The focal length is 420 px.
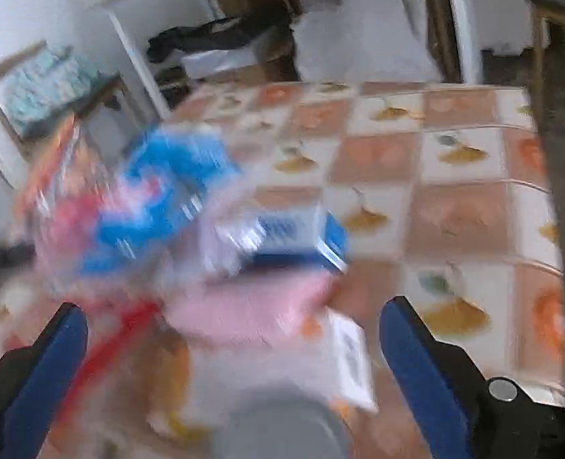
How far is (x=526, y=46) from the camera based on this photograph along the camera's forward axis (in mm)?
1449

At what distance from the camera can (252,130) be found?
1.996 ft

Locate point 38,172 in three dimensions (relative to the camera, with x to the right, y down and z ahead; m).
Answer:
(-0.166, -0.037, 0.248)

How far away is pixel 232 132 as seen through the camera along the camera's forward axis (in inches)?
24.40

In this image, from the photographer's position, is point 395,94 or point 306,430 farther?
point 395,94

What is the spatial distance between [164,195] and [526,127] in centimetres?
40.6

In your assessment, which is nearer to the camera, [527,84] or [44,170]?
[44,170]

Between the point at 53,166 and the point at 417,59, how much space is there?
4.929ft

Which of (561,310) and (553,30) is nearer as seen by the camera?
(561,310)

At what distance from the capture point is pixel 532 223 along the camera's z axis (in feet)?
1.055

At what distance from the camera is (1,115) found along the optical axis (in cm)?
131.1

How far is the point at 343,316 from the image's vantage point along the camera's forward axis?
316 mm

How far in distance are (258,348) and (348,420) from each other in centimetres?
7.9

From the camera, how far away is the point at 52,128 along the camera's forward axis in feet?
4.390

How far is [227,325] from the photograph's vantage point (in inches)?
10.84

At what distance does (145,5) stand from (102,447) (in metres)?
2.156

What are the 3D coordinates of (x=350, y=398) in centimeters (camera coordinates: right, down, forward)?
(4.3, 10.2, 23.7)
